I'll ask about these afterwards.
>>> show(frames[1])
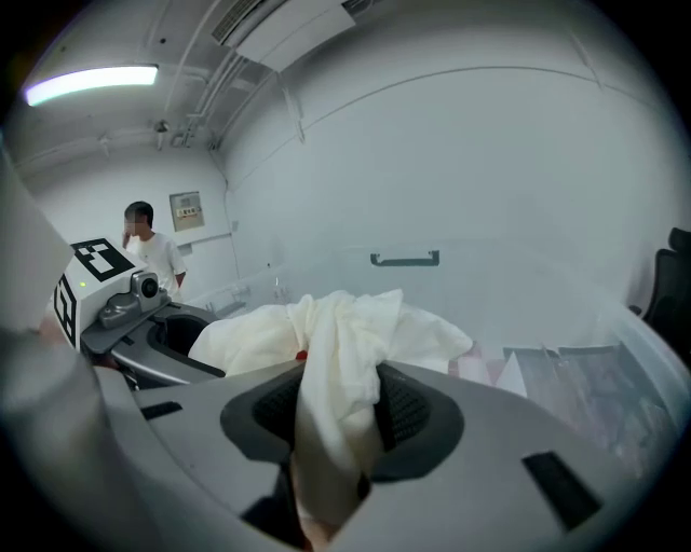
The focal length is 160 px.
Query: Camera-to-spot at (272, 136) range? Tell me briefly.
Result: About 1.35 meters from the camera.
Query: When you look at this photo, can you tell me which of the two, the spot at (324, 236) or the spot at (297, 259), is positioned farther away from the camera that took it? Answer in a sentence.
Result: The more distant is the spot at (297, 259).
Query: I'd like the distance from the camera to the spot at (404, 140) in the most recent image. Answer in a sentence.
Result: I'd estimate 0.86 meters.
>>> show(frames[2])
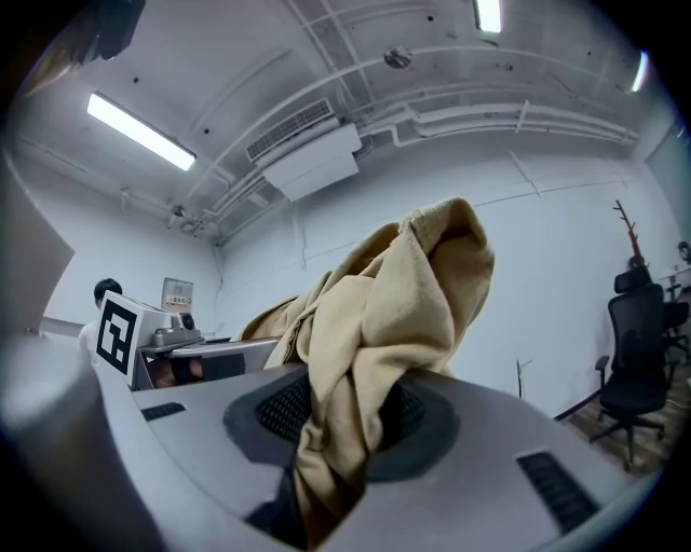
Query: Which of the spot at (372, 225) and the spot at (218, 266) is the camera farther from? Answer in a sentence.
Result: It's the spot at (218, 266).
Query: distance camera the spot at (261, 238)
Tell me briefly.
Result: Maybe 2.13 meters.
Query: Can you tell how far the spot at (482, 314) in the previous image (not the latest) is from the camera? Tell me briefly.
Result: Maybe 0.33 meters.
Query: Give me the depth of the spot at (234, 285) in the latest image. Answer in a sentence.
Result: I'd say 2.17 meters.
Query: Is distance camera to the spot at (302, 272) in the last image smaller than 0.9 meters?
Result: No.
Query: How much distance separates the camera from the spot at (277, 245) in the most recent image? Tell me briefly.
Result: Maybe 1.98 meters.
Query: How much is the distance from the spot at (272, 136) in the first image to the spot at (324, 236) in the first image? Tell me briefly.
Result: Close to 1.32 meters.
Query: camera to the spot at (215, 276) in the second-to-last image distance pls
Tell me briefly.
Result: Maybe 2.13 meters.
